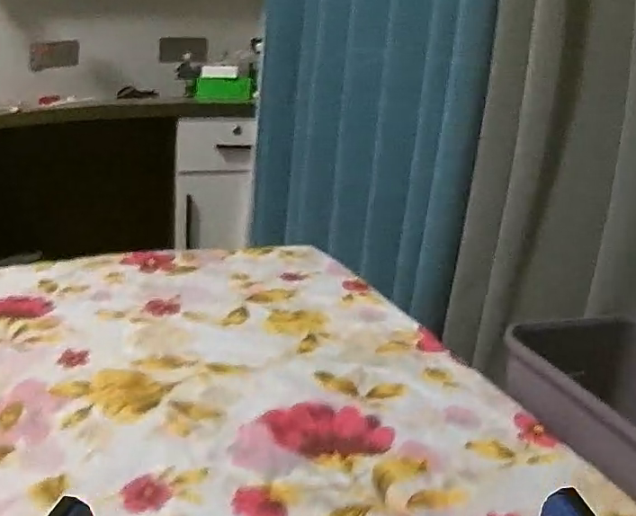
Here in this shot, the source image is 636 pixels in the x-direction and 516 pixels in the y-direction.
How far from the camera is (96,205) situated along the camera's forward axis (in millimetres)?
1540

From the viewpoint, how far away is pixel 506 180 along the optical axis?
621mm

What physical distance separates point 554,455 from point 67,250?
5.138ft

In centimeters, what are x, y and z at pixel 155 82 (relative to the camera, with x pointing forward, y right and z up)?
(186.1, -57.9, 65.2)

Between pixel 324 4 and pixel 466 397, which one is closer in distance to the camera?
pixel 466 397

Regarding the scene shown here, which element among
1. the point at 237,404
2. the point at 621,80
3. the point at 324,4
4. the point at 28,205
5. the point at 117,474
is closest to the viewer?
the point at 117,474

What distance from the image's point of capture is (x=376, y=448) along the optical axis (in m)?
0.343

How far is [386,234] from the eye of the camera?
2.904 feet

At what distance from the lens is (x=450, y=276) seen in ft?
2.375

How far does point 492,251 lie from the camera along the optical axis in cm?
64.9

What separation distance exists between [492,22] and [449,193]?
9.14 inches

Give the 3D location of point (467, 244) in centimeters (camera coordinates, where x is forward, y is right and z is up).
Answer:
(69.0, 19.1, 2.1)

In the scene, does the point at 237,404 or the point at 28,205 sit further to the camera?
the point at 28,205

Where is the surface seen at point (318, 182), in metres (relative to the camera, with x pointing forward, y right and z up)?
(1.137, 0.000, 0.157)

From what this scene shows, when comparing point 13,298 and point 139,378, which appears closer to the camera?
point 139,378

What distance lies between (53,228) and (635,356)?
1.578 metres

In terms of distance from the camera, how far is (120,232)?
1.558 meters

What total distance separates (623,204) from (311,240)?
0.749 m

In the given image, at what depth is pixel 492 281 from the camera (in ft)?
2.080

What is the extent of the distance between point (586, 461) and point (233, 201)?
4.198ft

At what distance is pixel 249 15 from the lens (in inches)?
75.36

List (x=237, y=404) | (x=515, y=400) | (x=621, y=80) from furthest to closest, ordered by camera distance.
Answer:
(x=621, y=80), (x=515, y=400), (x=237, y=404)

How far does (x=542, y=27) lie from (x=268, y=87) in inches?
36.67
